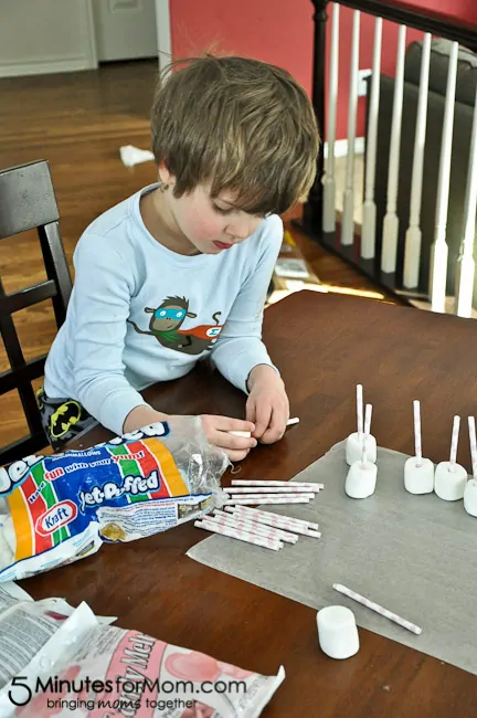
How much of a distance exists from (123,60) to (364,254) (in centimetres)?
359

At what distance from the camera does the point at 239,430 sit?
3.42 feet

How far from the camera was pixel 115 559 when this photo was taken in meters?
0.88

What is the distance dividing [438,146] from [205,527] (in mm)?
2471

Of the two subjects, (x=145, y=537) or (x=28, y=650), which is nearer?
(x=28, y=650)

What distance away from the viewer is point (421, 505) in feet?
3.09

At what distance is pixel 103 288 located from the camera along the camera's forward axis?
1.15 m

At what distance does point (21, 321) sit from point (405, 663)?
2418 mm

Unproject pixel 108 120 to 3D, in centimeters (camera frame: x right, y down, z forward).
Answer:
(-75, -138, 507)

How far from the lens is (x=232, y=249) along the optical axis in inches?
49.9

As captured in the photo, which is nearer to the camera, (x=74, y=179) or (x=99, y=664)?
(x=99, y=664)

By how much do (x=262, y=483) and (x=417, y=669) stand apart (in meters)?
0.30

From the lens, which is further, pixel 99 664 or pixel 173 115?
pixel 173 115

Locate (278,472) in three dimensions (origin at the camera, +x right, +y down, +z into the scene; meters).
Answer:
(0.05, 0.13, 1.01)

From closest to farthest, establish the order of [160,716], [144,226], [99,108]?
[160,716] → [144,226] → [99,108]

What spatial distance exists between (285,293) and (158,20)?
2.05m

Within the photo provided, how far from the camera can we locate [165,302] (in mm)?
1233

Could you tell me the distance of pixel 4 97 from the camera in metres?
5.57

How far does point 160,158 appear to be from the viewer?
1.07m

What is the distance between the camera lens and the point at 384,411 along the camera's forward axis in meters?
1.11

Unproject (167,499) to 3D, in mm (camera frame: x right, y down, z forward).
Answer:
(-74, 146, 904)

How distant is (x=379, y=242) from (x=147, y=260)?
2474 mm

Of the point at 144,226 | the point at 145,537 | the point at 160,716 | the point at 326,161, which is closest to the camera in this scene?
the point at 160,716
